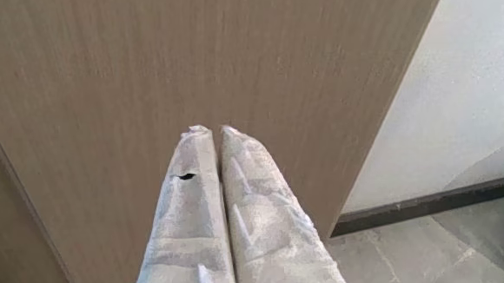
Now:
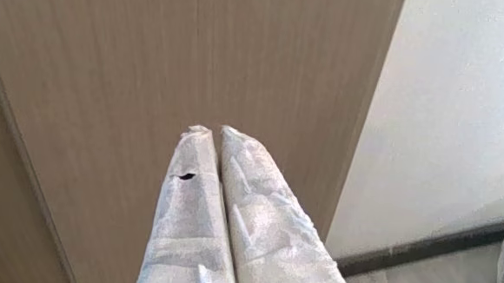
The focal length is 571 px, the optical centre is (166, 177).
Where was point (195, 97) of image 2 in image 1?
[199, 80]
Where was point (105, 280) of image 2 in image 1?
[99, 266]
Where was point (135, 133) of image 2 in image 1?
[128, 121]
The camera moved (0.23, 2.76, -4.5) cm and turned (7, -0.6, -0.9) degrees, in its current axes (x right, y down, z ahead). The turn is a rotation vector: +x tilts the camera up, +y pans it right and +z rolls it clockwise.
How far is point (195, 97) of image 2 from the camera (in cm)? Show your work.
In image 1: (199, 80)
Lens distortion: small
Corrected for the turn = (199, 80) rotated by (-7, 0.6, 0.9) degrees = (205, 151)
Parallax in y = 151 - 97 = 54 px
Pixels from centre = 151 - 177 = -26 px
Depth = (focal length × move down - pixels from centre × move ahead) / parallax = (571 × 2.76 - (-26) × (-4.5)) / 54 = (1575.96 - 117) / 54 = 1458.96 / 54 = 27.0 cm
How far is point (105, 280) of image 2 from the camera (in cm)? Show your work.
In image 1: (99, 266)
Lens distortion: small
Corrected for the turn = (99, 266) rotated by (-7, 0.6, 0.9) degrees = (101, 338)
Parallax in y = 338 - 280 = 58 px
Pixels from centre = 338 - 177 = 161 px
Depth = (focal length × move down - pixels from centre × move ahead) / parallax = (571 × 2.76 - 161 × (-4.5)) / 58 = (1575.96 - (-724.5)) / 58 = 2300.46 / 58 = 39.7 cm
